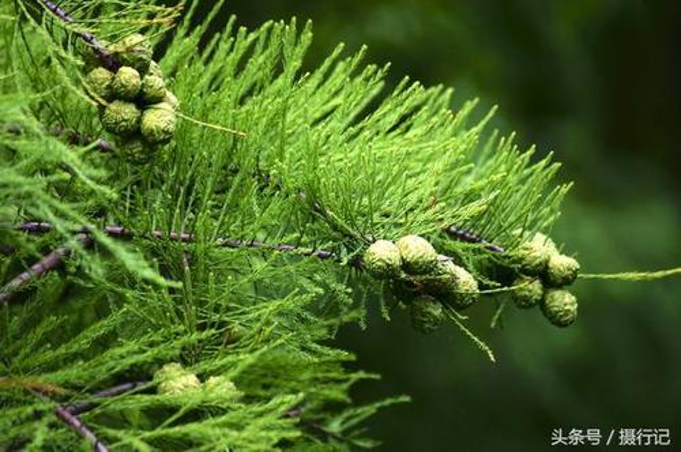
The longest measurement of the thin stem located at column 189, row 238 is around 19.4 centimetres.
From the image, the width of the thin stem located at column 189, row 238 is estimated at 0.3 centimetres.
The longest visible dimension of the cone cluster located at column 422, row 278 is 6.5 centimetres.
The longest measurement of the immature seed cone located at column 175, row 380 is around 2.5 centimetres.
